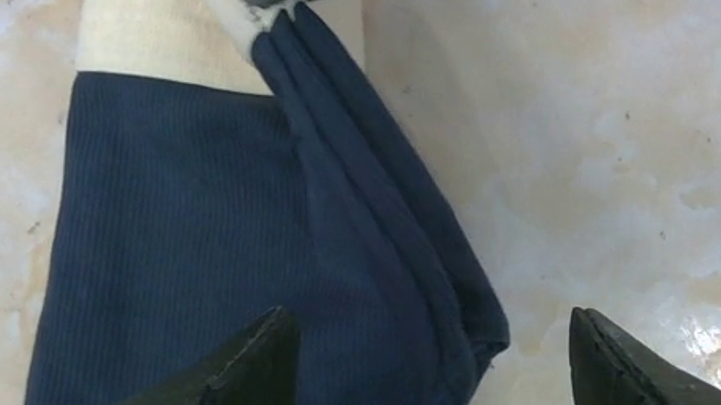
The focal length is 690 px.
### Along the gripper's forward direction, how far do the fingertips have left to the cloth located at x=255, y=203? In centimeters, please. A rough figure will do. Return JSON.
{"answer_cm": 7}

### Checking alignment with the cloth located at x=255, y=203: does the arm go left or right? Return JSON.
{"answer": "left"}

